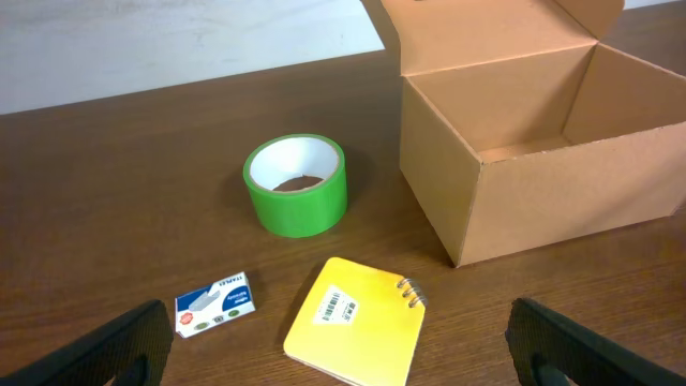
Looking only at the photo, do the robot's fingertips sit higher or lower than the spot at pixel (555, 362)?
higher
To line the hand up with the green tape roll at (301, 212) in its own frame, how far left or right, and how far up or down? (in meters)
left: 0.035 m, down: 0.067 m
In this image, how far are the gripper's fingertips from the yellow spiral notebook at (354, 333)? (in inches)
approx. 5.6 in
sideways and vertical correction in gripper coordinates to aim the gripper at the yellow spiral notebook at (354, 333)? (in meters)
right: 0.007 m, down: 0.108 m
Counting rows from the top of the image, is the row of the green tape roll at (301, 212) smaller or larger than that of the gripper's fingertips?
smaller
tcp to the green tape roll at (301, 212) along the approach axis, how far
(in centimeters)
approx. 17.9 cm
